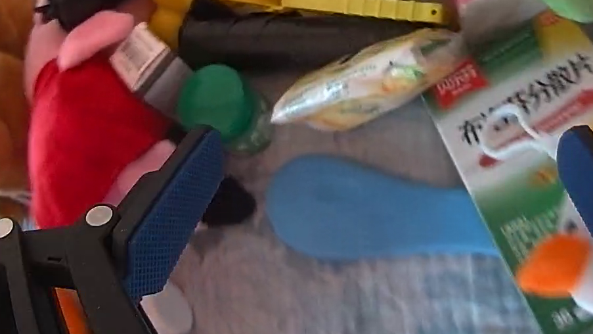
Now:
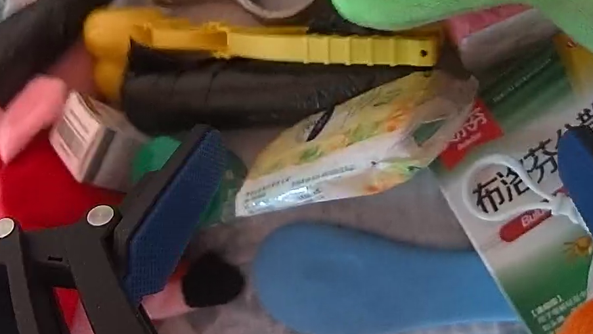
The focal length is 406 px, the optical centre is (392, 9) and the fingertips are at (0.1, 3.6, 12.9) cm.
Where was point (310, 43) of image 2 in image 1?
[350, 1]
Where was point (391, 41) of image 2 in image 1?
[411, 3]
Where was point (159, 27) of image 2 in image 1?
out of view
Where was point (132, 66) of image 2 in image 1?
[193, 12]
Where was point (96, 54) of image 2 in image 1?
[158, 2]
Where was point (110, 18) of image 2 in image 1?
out of view
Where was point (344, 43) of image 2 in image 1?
[376, 2]
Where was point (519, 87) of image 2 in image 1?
[503, 52]
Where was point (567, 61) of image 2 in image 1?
[540, 36]
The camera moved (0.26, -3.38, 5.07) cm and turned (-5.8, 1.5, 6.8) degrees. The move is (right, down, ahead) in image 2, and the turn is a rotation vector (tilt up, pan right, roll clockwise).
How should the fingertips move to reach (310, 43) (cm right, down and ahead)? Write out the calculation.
Match in image 1: (350, 1)
Lens distortion: small
With the camera's turn undone = (350, 1) rotated by (5.8, -1.5, -6.8) degrees = (336, -35)
Parallax in y = -35 - 43 = -78 px
Pixels from centre = -35 - 9 = -44 px
Depth = (focal length * move down - pixels from centre * move ahead) / parallax = (406 * (-3.38) - (-44) * 5.07) / (-78) = (-1372.28 - (-223.08)) / (-78) = -1149.2 / (-78) = 14.7 cm
Right of the camera = (x - centre x) * depth / focal length = (310 - 392) * 14.7 / 406 = -3.0 cm
Down from the camera = (y - centre y) * depth / focal length = (43 - 9) * 14.7 / 406 = 1.2 cm
Offset = (right, down, depth) - fingertips = (-3.0, 1.2, 14.7) - (0.1, 3.6, 12.9) = (-3.1, -2.4, 1.8) cm
Between the fingers? no
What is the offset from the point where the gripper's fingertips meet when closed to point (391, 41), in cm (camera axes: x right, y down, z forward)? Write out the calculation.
Match in image 1: (411, 3)
Lens distortion: small
With the camera's turn undone = (411, 3) rotated by (5.8, -1.5, -6.8) degrees = (397, -40)
Parallax in y = -40 - 41 = -81 px
Pixels from centre = -40 - 9 = -49 px
Depth = (focal length * move down - pixels from centre * move ahead) / parallax = (406 * (-3.38) - (-49) * 5.07) / (-81) = (-1372.28 - (-248.43)) / (-81) = -1123.85 / (-81) = 13.9 cm
Right of the camera = (x - centre x) * depth / focal length = (391 - 392) * 13.9 / 406 = 0.0 cm
Down from the camera = (y - centre y) * depth / focal length = (41 - 9) * 13.9 / 406 = 1.1 cm
Offset = (right, down, depth) - fingertips = (0.0, 1.1, 13.9) - (0.1, 3.6, 12.9) = (-0.1, -2.5, 1.0) cm
Between the fingers? no
